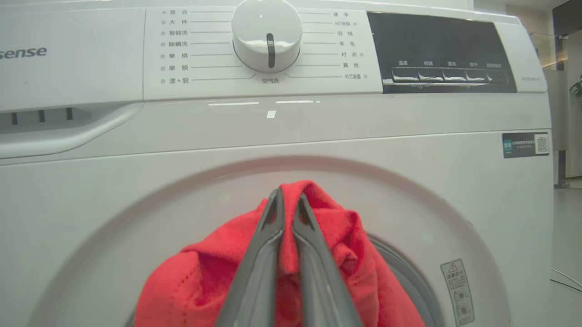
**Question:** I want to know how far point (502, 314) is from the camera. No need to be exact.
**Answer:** About 7 inches from the camera.

